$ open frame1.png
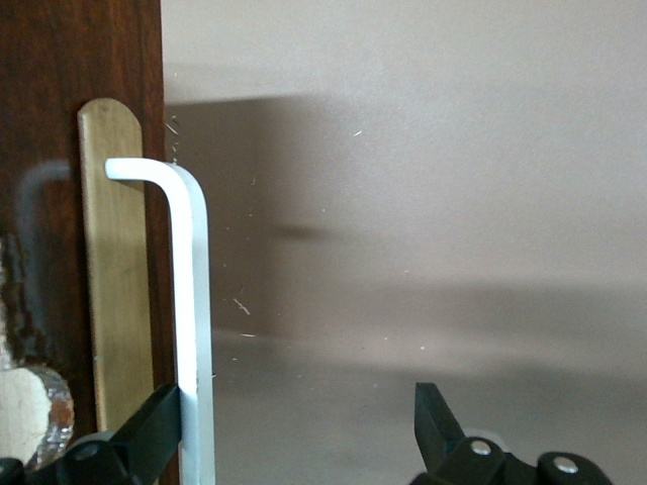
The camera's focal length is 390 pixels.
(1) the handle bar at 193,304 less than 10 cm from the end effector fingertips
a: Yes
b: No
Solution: a: Yes
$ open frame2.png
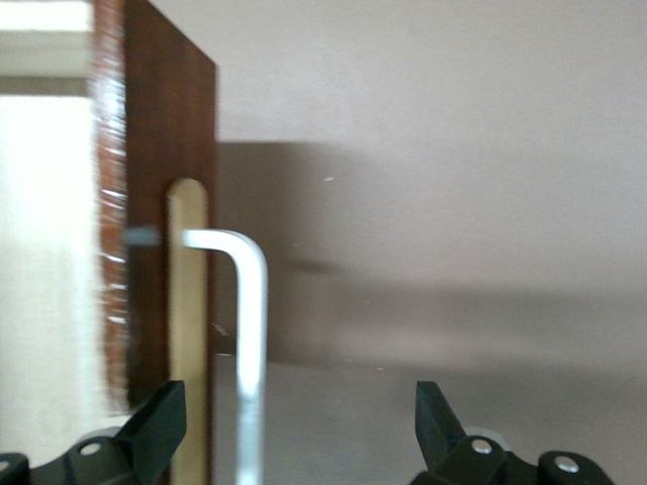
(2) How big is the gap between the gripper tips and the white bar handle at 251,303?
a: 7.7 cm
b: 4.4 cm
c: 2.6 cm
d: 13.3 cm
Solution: b: 4.4 cm
